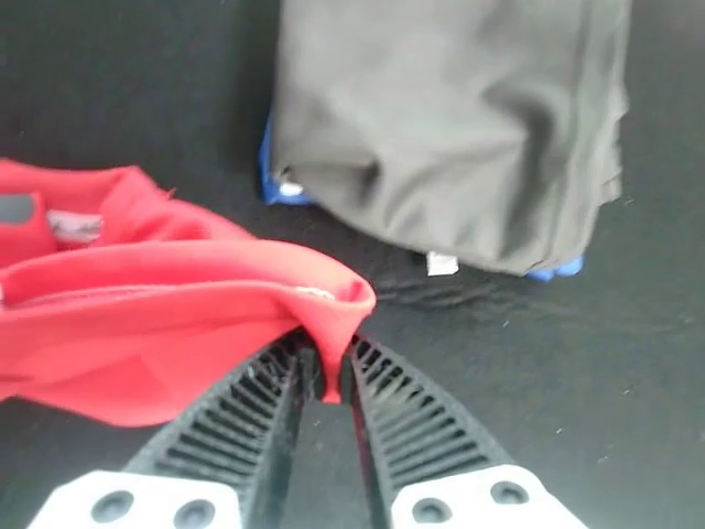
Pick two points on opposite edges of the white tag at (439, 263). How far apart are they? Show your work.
True span ≈ 1.8 cm
Endpoints: (426, 263), (458, 263)
Span in the image = 458 - 426 = 32 px
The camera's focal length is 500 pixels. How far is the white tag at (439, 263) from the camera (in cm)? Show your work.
Depth = focal length × true span / span in the image = 500 × 1.8 / 32 = 28.1 cm
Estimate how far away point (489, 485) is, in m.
0.078
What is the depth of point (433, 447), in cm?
8.9
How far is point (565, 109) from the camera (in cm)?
25.5
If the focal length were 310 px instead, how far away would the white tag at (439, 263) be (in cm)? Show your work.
Depth = focal length × true span / span in the image = 310 × 1.8 / 32 = 17.4 cm
